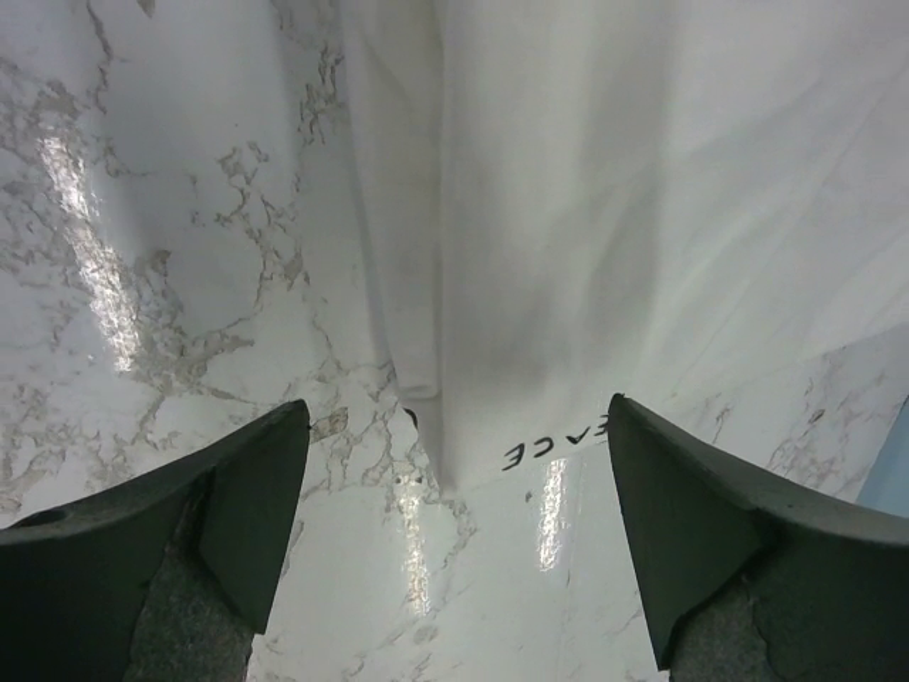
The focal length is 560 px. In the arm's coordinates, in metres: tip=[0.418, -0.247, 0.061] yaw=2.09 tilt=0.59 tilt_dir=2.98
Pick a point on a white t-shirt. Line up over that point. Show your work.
White t-shirt: pixel (594, 176)
Spot straight below the gripper: (447, 401)
Offset right in the picture ≈ 0.039 m
Offset up in the picture ≈ 0.058 m
Picture right, in the arm's axes = (cos(yaw), sin(yaw)) = (cos(2.09), sin(2.09)) = (-0.496, 0.868)
Picture up, in the arm's axes = (-sin(yaw), cos(yaw)) = (-0.868, -0.496)
Move = offset right × picture right + offset up × picture up = 0.039 × (-0.496, 0.868) + 0.058 × (-0.868, -0.496) = (-0.070, 0.005) m
Target = tip + move = (0.418, -0.247) + (-0.070, 0.005) = (0.348, -0.242) m
Length of the move = √((-0.070)² + 0.005²) = 0.070 m
Lined up before the move (within 0.02 m)? 0.070 ≥ 0.02, so no
